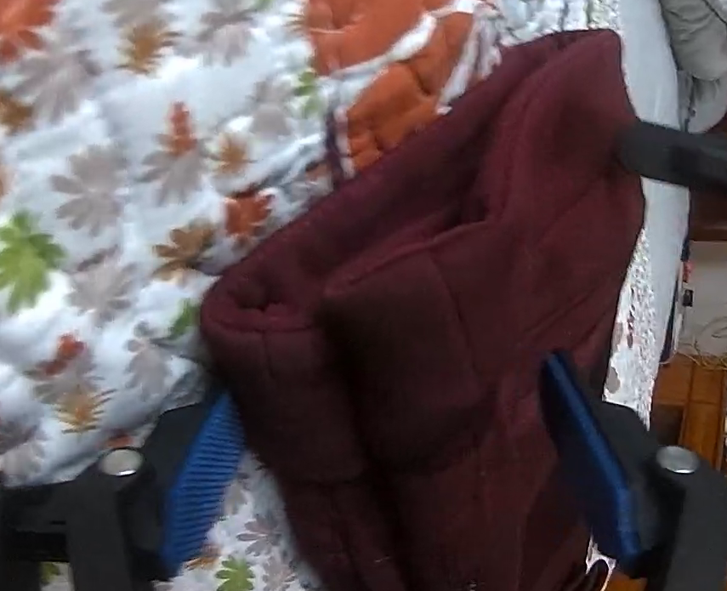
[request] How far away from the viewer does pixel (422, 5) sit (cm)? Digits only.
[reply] 12.4
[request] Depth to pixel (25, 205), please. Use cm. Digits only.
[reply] 6.3
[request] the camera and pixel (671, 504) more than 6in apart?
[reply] No
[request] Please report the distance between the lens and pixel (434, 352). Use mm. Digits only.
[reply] 98
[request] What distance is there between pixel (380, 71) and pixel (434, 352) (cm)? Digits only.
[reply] 6.7
